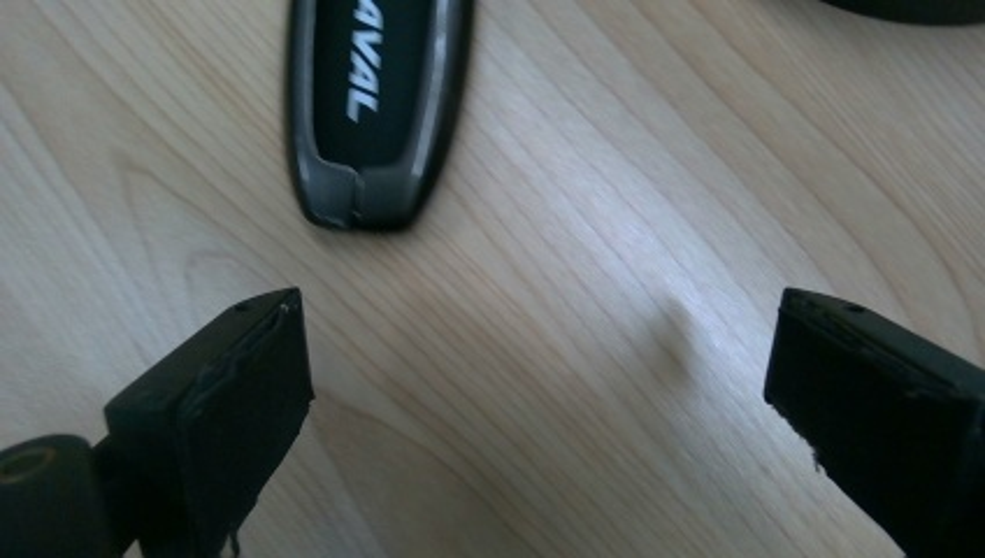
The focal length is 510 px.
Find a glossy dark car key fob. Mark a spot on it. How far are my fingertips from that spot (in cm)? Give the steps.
Where the fingertips would meet: pixel (531, 308), depth ≈ 11.2 cm
Glossy dark car key fob: pixel (377, 49), depth ≈ 10.9 cm
Forward = object depth - fingertip depth = 10.9 - 11.2 = -0.3 cm
Right of the fingertips ≈ -3.3 cm
Down from the fingertips ≈ -5.6 cm
Straight-line distance = √(forward² + right² + down²) = √((-0.3)² + (-3.3)² + (-5.6)²) = 6.5 cm
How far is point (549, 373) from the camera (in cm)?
11.9
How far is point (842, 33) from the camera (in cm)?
12.5
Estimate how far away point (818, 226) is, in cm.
12.1
